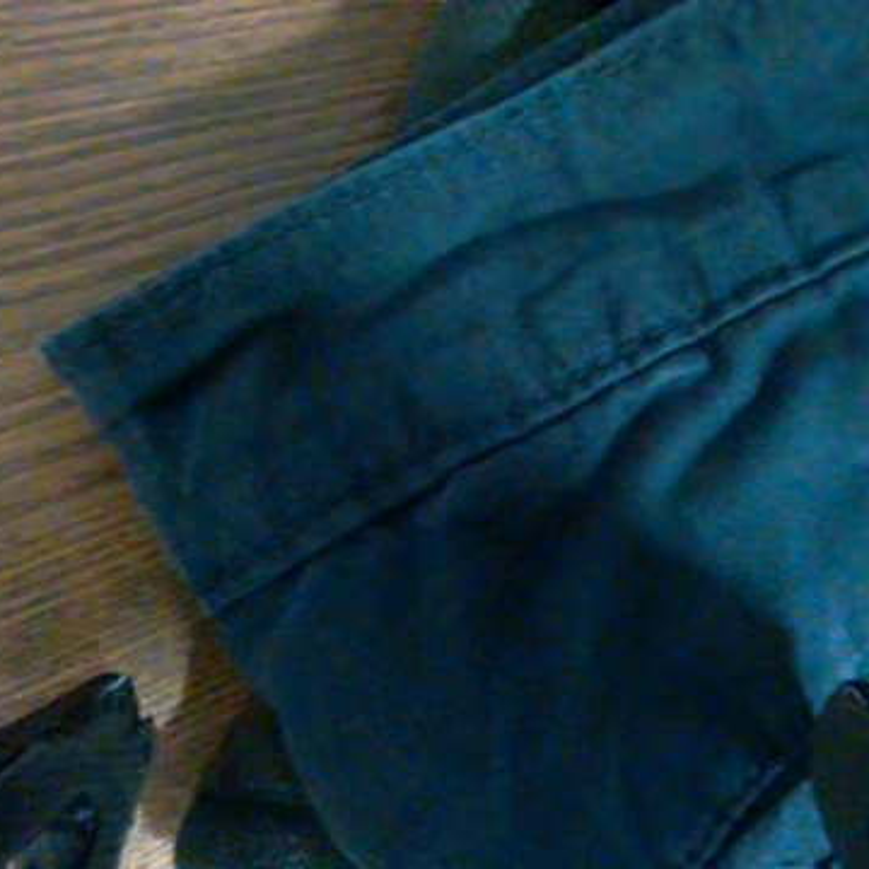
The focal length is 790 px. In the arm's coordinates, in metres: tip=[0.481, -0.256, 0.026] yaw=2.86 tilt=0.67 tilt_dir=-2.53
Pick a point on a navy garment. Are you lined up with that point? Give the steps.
Navy garment: at (708, 401)
Where the gripper would land if lowered straight down: (476, 719)
Gap right in the picture ≈ 0.027 m
Gap up in the picture ≈ 0.039 m
Picture right, in the arm's axes = (cos(yaw), sin(yaw)) = (cos(2.86), sin(2.86)) = (-0.961, 0.278)
Picture up, in the arm's axes = (-sin(yaw), cos(yaw)) = (-0.278, -0.961)
Move = gap right · picture right + gap up · picture up = 0.027 · (-0.961, 0.278) + 0.039 · (-0.278, -0.961) = (-0.037, -0.030) m
New position = tip + move = (0.481, -0.256) + (-0.037, -0.030) = (0.444, -0.286) m
Length of the move = √((-0.037)² + (-0.030)²) = 0.048 m
Lined up (within 0.02 m)? 0.048 ≥ 0.02, so no
